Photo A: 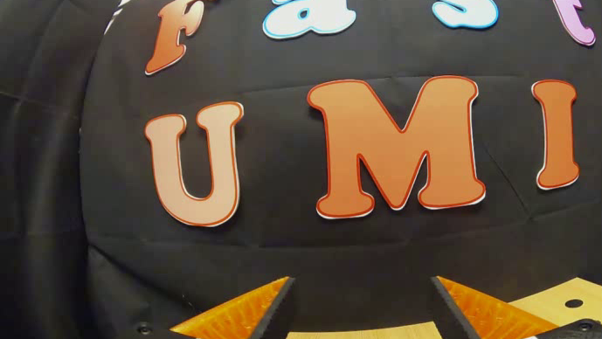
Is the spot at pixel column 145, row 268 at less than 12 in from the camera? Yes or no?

No.

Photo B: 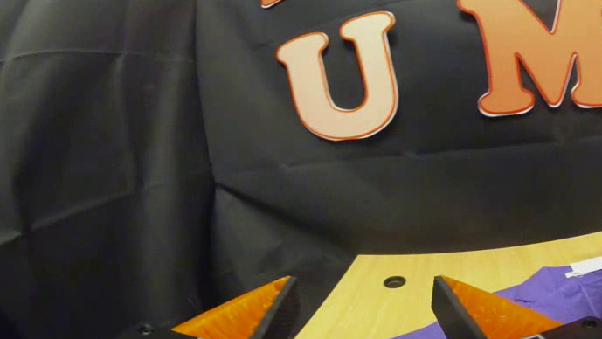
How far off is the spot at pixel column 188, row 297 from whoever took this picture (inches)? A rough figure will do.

29 in.

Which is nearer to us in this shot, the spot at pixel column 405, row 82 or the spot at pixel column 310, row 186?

The spot at pixel column 405, row 82.

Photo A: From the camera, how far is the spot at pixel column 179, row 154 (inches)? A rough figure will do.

28 in.

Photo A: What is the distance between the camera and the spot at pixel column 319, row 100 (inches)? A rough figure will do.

24 in.

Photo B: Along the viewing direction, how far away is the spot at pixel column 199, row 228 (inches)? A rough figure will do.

34 in.

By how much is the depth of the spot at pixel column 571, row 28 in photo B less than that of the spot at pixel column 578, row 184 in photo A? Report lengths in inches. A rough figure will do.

7 in.

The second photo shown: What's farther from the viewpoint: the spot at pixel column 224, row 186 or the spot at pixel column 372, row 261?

The spot at pixel column 224, row 186.

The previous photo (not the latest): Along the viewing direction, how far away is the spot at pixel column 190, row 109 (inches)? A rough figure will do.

28 in.

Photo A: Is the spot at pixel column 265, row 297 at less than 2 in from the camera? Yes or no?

No.

